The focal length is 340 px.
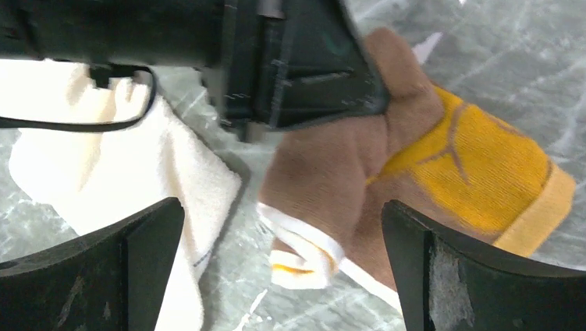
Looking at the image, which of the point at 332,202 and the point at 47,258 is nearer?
the point at 47,258

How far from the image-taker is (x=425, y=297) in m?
0.096

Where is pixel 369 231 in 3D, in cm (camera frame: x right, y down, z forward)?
(4.6, 4.0, 20.2)

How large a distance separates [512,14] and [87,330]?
242 mm

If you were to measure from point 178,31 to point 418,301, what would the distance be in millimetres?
114

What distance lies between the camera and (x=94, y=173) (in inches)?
11.56

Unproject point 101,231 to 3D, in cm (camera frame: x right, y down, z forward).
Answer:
(-5.8, 2.0, 10.3)

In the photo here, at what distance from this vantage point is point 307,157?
171 millimetres

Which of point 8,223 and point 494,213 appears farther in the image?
point 8,223

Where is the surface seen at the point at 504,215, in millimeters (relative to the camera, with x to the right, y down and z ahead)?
(112, 26, 178)

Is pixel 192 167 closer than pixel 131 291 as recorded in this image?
No

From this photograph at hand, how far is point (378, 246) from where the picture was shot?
0.200 metres

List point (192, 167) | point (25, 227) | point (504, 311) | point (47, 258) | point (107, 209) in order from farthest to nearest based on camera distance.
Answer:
point (25, 227), point (107, 209), point (192, 167), point (47, 258), point (504, 311)

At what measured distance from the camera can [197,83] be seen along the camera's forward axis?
26.5cm

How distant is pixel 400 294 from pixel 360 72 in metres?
0.098

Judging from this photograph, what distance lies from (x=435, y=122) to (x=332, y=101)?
0.069 meters

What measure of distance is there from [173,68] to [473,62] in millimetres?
217

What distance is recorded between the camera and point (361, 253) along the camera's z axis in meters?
0.202

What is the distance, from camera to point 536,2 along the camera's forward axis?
7.35 inches

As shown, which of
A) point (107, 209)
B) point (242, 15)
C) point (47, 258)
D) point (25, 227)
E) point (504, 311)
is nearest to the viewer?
point (504, 311)

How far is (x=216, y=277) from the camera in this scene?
270mm

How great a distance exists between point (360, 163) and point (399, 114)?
0.036 metres

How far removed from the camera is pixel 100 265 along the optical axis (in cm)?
8.6
